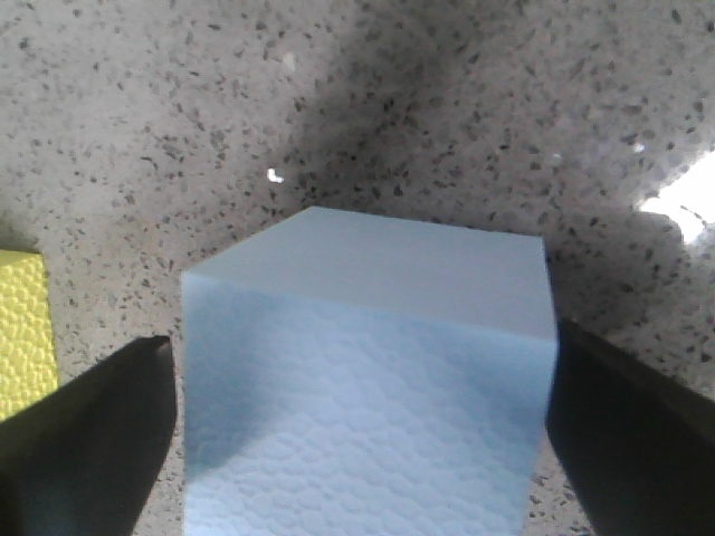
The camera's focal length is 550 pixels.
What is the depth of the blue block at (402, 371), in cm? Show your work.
Actual span: about 6.0 cm
Edge pixels: (184, 371), (552, 371)
Span in pixels = 552 - 184 = 368 px
Distance = focal length * actual span / span in pixels = 550 * 6.0 / 368 = 9.0 cm
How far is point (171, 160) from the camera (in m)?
0.16
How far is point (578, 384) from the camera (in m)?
0.09
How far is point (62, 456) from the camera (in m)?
0.07
